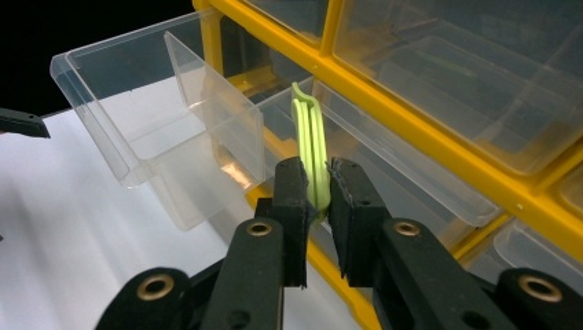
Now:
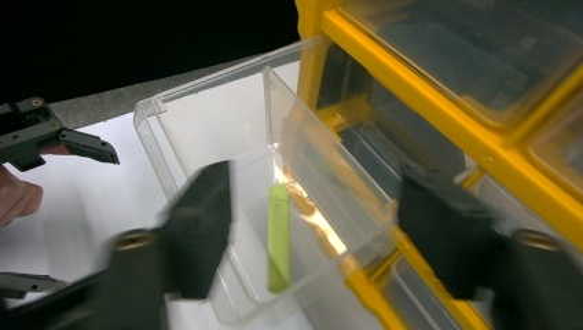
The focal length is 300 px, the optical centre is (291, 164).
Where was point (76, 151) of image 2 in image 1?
[7, 128]
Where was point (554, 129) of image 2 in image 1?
[340, 35]
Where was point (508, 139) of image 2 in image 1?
[321, 49]
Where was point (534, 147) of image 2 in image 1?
[334, 51]
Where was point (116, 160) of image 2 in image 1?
[46, 133]
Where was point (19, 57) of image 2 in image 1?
out of view
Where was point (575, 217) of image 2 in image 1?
[359, 89]
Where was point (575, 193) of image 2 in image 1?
[359, 74]
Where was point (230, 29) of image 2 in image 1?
hidden
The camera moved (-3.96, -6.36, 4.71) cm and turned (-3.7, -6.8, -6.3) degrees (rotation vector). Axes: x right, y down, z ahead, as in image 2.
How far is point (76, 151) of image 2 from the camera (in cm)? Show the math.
Same point in image 1: (7, 128)
Lens distortion: small
With the camera's turn undone = (7, 128) rotated by (3.7, 6.8, 6.3) degrees = (71, 86)
Parallax in y = 86 − 151 = -65 px
Pixels from centre = 86 − 164 = -78 px
Depth = (focal length × move down − pixels from centre × move ahead) ÷ parallax = (300 × (-6.36) − (-78) × 4.71) ÷ (-65) = (-1908 − (-367.38)) ÷ (-65) = -1540.62 ÷ (-65) = 23.7 cm
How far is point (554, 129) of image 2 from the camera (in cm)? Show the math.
Same point in image 1: (340, 35)
Lens distortion: small
With the camera's turn undone = (340, 35) rotated by (3.7, 6.8, 6.3) degrees = (396, 16)
Parallax in x = 396 − 554 = -158 px
Pixels from centre = 396 − 291 = 105 px
Depth = (focal length × move right − pixels from centre × move ahead) ÷ parallax = (300 × (-3.96) − 105 × 4.71) ÷ (-158) = (-1188 − 494.55) ÷ (-158) = -1682.55 ÷ (-158) = 10.6 cm
